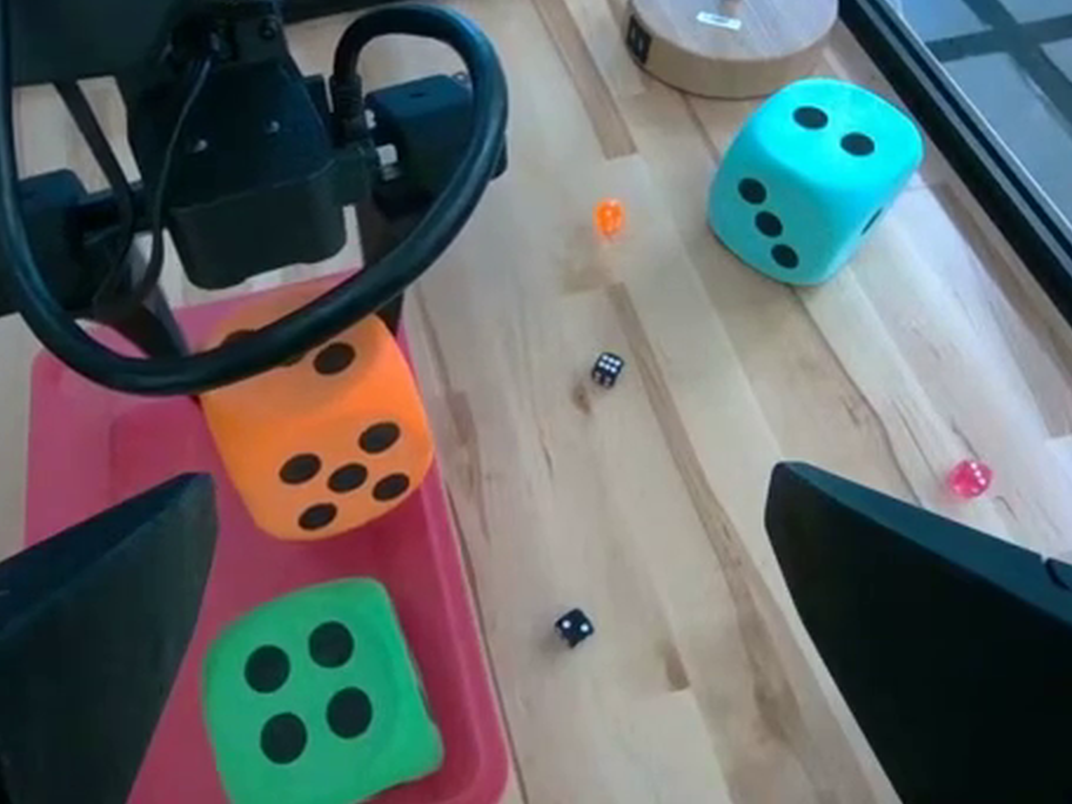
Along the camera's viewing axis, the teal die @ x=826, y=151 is 15 inches out.
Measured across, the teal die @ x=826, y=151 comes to 3 inches.
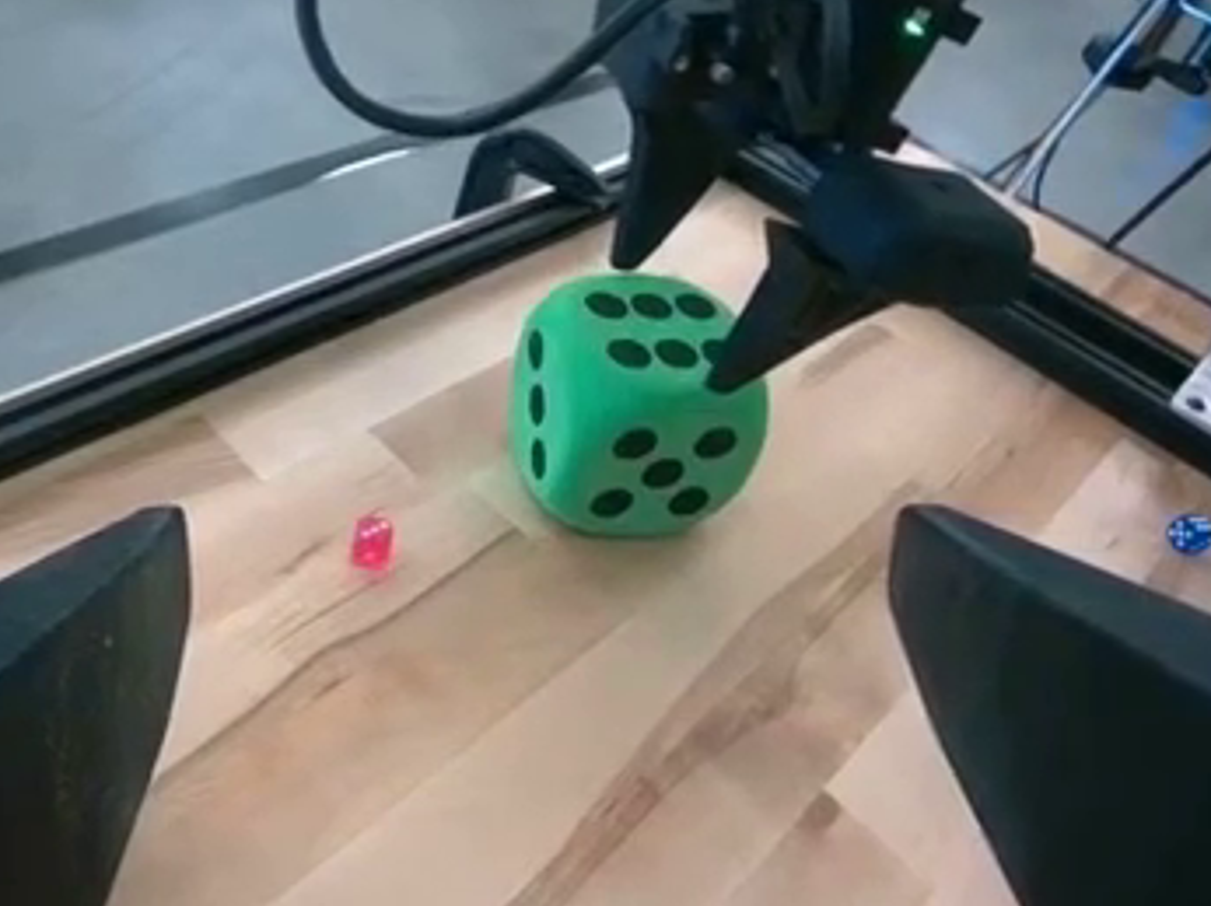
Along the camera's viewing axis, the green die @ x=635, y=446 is 17 inches out.
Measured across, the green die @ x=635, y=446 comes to 4 inches.
